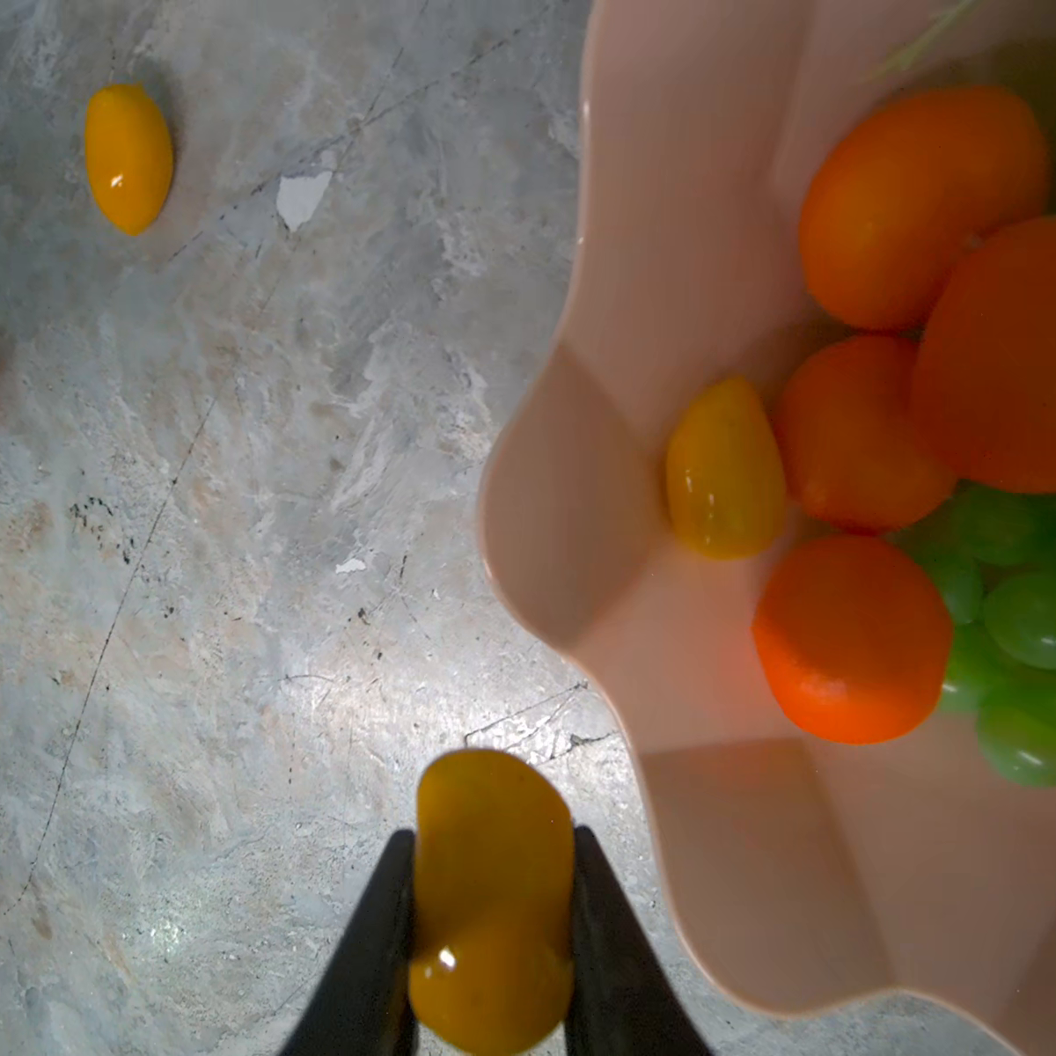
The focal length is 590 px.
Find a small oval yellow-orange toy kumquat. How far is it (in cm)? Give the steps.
Position in the image: (495, 830)
Endpoints: (413, 902), (568, 903)
Size in pixels = √((568 − 413)² + (903 − 902)²) = 155 px
Real size ≈ 2.0 cm
Distance = focal length × real size / size in pixels = 590 × 2.0 / 155 = 7.6 cm
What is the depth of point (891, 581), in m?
0.125
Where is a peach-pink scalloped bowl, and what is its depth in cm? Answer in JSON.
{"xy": [860, 870], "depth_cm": 13.3}
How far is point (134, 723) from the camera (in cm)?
24.1
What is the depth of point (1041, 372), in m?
0.094
